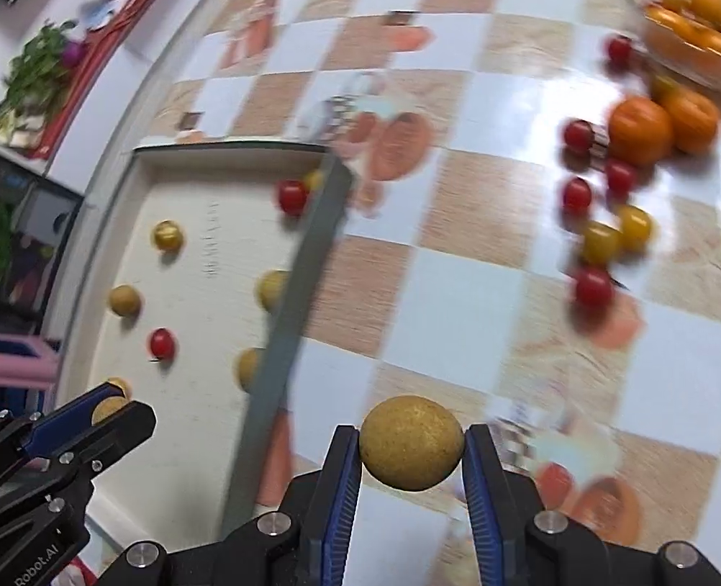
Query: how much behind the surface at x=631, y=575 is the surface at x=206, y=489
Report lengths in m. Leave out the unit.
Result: 0.201
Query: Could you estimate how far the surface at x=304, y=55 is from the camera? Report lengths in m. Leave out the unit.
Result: 0.335
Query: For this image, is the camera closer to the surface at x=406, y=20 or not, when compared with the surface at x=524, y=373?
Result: No.
